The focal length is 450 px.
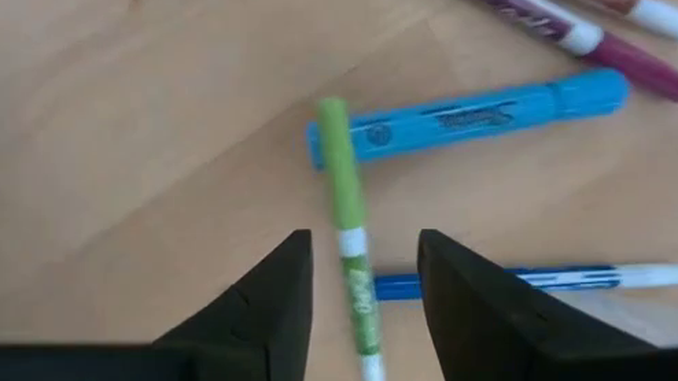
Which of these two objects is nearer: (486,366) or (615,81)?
(486,366)

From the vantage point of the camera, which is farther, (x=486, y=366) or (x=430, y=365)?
(x=430, y=365)

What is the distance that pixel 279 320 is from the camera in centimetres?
7.0

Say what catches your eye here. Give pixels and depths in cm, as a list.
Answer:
- thin green marker (346, 229): 16.3 cm
- light blue marker (468, 118): 16.4 cm

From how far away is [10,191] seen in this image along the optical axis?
0.17 m

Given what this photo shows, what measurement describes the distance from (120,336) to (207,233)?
0.06 meters

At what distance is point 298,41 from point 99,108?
0.08 meters

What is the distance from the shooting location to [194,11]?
0.16 metres

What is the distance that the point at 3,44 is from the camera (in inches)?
6.11

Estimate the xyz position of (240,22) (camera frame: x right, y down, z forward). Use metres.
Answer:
(-0.037, -0.064, 0.164)

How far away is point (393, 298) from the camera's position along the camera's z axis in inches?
7.42

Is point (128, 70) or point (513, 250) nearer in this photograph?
point (128, 70)

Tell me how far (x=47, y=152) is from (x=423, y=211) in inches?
6.02

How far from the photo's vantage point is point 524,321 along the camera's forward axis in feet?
0.21

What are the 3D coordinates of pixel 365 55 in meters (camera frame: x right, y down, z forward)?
(0.010, -0.053, 0.173)

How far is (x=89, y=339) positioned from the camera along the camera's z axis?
0.608 feet

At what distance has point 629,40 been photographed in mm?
183

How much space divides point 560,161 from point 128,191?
180mm
